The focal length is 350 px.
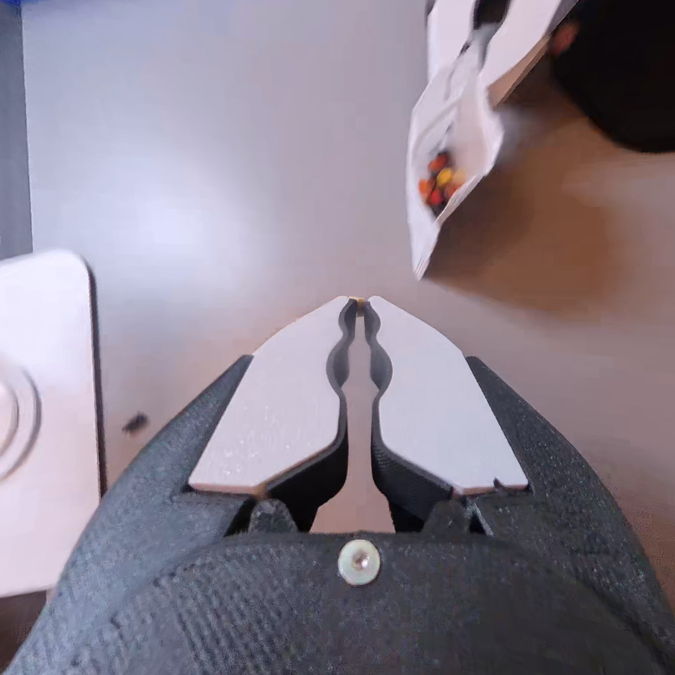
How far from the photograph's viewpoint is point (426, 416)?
0.077m

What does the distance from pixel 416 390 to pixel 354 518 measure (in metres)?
0.164

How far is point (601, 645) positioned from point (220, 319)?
0.242m

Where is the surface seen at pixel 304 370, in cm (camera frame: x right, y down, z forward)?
(-0.8, 0.8, 9.2)

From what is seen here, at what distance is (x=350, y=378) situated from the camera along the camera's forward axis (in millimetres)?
227

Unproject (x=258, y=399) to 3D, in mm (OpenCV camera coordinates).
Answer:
(-18, 14, 84)

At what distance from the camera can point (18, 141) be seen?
30.3cm

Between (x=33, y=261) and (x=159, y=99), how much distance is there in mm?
159

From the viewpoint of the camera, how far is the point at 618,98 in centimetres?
19.7

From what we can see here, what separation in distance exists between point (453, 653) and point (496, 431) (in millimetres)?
41

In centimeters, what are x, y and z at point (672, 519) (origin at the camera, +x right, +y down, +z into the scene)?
(18.6, 10.0, 18.1)

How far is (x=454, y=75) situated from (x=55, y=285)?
0.988ft

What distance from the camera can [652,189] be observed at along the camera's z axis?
0.201 meters

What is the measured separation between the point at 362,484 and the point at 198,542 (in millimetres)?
174

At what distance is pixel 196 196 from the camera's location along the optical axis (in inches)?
10.43

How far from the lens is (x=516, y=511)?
0.059 meters

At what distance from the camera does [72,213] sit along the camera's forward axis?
28.4 cm

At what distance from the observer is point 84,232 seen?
0.280 m
